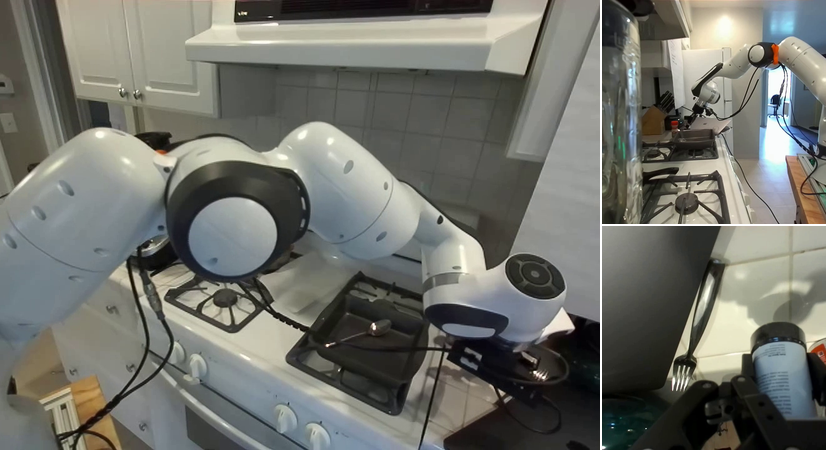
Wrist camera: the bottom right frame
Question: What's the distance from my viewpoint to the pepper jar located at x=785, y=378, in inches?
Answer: 5.3 in.

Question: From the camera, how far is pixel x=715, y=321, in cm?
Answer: 22.0 cm.

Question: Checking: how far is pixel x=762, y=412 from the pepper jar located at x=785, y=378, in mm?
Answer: 52 mm.

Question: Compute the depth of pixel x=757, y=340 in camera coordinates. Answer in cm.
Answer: 16.4 cm.

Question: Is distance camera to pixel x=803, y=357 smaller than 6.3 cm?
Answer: No.

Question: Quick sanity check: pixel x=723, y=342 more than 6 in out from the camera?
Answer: Yes.

